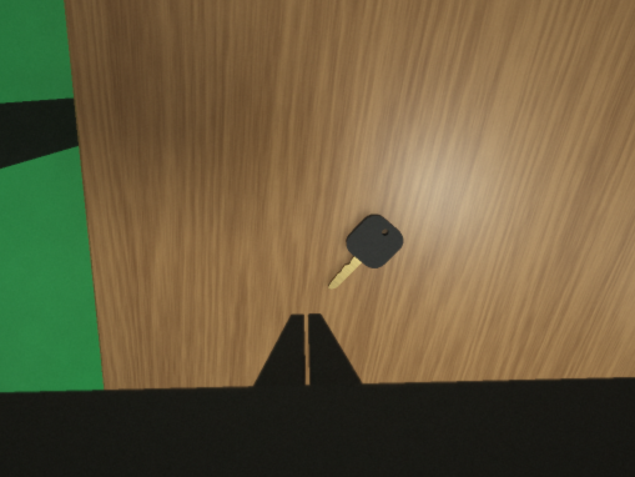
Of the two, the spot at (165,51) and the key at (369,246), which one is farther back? The key at (369,246)
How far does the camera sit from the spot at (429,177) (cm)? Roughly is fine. 21 centimetres
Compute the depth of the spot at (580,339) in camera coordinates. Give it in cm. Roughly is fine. 26 centimetres
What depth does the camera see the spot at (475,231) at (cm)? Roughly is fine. 23 centimetres
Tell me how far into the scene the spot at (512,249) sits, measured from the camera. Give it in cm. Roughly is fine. 23 centimetres
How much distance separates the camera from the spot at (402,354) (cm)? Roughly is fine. 26 centimetres
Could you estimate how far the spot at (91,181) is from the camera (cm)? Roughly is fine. 21 centimetres
